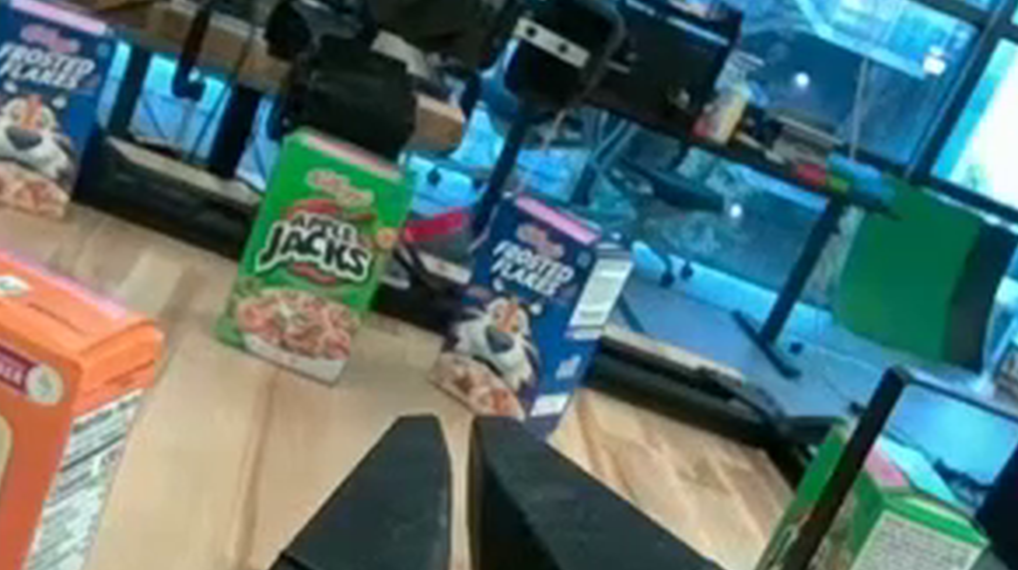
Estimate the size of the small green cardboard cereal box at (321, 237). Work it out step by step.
True size ≈ 12.4 cm
Edge pixels: (276, 360), (356, 147)
Size in pixels = sqrt((356 - 276)^2 + (360 - 147)^2) = 228 px
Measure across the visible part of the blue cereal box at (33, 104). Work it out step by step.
True size ≈ 12.3 cm
Edge pixels: (8, 206), (58, 6)
Size in pixels = sqrt((58 - 8)^2 + (206 - 6)^2) = 206 px
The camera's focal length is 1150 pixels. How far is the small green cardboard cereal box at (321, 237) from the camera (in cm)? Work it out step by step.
Depth = focal length * true size / size in pixels = 1150 * 12.4 / 228 = 62.5 cm
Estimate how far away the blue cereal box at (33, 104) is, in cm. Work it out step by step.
Depth = focal length * true size / size in pixels = 1150 * 12.3 / 206 = 68.7 cm
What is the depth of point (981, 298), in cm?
482.6
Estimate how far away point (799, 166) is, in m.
4.717
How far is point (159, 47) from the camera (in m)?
1.743
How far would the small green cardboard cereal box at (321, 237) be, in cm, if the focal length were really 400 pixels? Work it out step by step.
Depth = focal length * true size / size in pixels = 400 * 12.4 / 228 = 21.8 cm
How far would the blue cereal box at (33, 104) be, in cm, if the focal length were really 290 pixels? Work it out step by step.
Depth = focal length * true size / size in pixels = 290 * 12.3 / 206 = 17.3 cm
